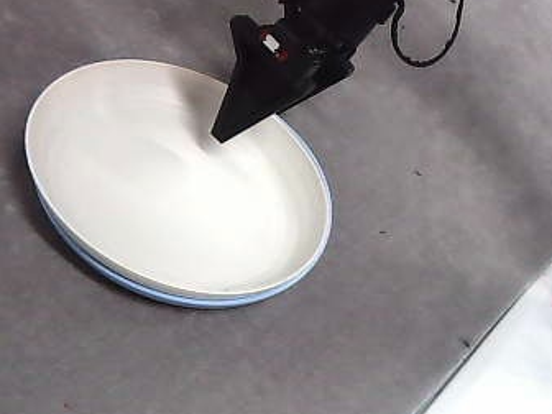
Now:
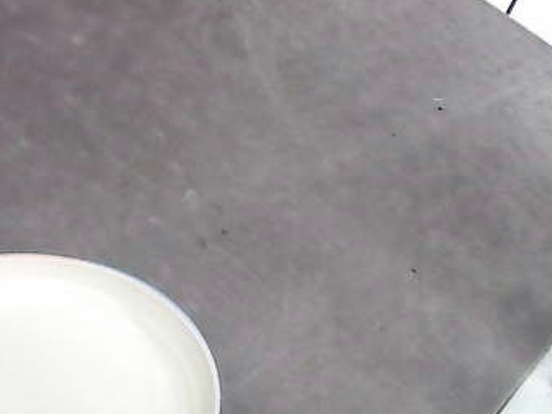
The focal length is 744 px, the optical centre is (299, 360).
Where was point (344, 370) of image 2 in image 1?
[342, 273]
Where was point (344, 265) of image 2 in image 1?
[345, 164]
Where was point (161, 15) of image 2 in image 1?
out of view
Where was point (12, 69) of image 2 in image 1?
out of view
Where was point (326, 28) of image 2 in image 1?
out of view
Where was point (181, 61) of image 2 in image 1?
out of view
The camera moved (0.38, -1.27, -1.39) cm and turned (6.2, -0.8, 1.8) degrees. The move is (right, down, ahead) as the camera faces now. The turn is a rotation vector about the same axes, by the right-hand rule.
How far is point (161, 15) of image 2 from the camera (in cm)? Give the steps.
Same point in image 1: out of view, so can't triangulate
Estimated depth: about 75.8 cm
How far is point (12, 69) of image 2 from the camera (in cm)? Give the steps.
Same point in image 1: out of view, so can't triangulate
Estimated depth: about 64.1 cm
